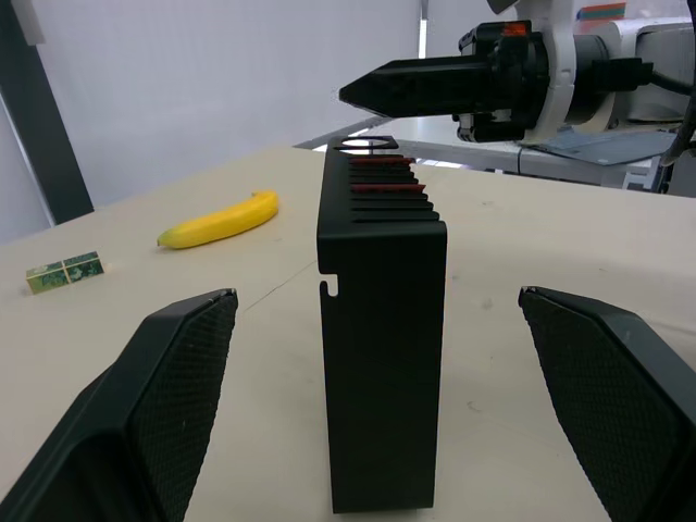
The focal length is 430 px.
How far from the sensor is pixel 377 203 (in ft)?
0.567

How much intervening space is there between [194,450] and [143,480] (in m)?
0.015

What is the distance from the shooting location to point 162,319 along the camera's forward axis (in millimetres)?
76

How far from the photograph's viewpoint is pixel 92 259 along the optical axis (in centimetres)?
46.3

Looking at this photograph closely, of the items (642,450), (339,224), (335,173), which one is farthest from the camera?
(335,173)

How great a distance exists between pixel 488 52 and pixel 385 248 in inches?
5.64

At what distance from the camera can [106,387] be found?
6.1cm

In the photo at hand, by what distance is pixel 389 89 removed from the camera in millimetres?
222

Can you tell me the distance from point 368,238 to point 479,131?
129 millimetres

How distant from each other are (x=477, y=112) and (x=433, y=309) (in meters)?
0.129

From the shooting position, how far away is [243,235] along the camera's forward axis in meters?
0.546

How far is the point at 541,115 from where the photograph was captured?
231mm

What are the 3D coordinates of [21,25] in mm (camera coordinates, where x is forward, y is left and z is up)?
(644, 497, 360)

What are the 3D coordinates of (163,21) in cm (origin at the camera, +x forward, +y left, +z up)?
(83.0, 36.1, 47.3)

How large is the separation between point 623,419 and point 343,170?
0.548ft

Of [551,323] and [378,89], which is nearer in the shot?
[551,323]

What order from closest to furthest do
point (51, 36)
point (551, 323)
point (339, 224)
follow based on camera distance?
point (551, 323) → point (339, 224) → point (51, 36)

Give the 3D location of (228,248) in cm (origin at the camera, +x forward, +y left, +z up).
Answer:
(51.3, 14.2, 1.5)

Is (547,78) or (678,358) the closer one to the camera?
(678,358)

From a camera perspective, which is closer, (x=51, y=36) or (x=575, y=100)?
(x=575, y=100)

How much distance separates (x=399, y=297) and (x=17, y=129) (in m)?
0.772

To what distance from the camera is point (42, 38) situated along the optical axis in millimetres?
672

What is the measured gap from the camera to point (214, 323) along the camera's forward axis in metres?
0.088
